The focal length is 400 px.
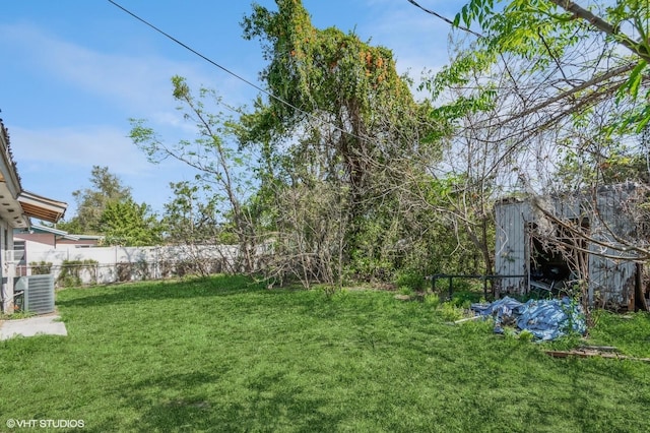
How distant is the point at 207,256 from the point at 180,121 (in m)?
5.57

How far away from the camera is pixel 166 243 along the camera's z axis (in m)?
17.4

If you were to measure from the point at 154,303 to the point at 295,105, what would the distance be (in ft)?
23.0

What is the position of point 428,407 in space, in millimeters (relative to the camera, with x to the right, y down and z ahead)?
(908, 1678, 3549)

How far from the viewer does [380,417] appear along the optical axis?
3.36 meters

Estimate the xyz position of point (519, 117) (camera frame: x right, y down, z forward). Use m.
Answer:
(1.36, -0.69, 2.81)

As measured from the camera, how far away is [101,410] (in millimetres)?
3588

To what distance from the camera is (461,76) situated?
14.8ft

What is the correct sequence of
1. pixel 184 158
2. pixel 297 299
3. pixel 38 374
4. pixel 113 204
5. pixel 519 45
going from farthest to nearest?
1. pixel 113 204
2. pixel 184 158
3. pixel 297 299
4. pixel 38 374
5. pixel 519 45

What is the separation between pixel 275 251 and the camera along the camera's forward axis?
12.6 m

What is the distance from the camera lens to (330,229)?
10.9 meters

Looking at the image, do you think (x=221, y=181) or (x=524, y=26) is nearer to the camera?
(x=524, y=26)

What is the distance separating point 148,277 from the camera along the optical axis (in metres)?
17.9

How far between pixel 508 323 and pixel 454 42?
14.2 ft

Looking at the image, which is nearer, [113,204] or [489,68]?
[489,68]

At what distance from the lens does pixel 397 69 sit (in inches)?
512

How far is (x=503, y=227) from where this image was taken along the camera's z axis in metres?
10.1

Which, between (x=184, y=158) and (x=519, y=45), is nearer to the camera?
(x=519, y=45)

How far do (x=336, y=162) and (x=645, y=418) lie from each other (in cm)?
1052

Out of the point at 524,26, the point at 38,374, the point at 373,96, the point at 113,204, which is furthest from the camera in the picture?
the point at 113,204

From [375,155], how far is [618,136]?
9064 mm

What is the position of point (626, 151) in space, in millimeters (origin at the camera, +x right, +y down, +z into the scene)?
(2757, -590, 3688)

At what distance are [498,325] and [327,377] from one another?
3293 mm
